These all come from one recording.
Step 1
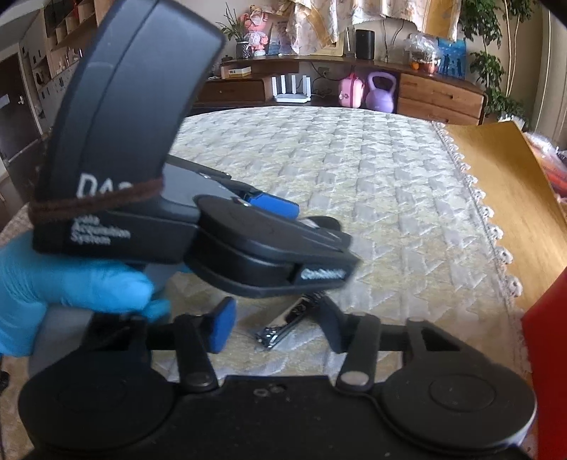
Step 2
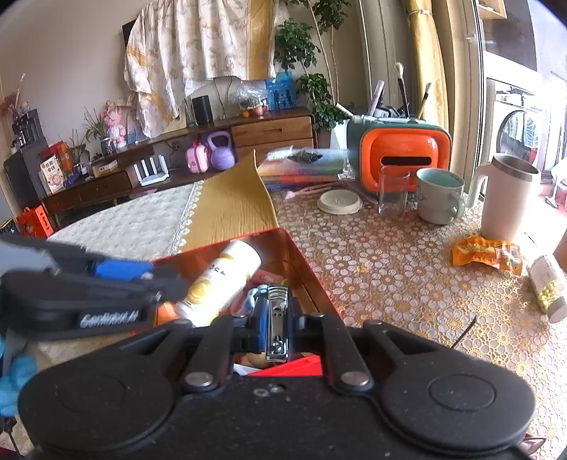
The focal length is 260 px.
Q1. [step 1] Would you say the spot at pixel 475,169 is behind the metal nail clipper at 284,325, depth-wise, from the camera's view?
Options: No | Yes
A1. Yes

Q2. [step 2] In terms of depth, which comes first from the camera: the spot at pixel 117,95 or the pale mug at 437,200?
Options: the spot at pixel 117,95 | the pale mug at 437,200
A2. the pale mug at 437,200

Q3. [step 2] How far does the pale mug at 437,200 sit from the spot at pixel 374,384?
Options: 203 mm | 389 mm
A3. 389 mm

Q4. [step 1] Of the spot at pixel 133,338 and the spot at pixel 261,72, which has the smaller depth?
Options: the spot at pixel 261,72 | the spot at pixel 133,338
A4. the spot at pixel 133,338

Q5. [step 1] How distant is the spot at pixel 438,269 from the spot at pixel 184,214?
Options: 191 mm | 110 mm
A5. 191 mm

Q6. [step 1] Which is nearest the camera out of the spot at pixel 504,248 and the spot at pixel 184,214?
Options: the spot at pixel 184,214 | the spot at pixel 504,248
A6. the spot at pixel 184,214

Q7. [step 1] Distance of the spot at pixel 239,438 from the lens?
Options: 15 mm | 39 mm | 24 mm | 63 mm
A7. 39 mm

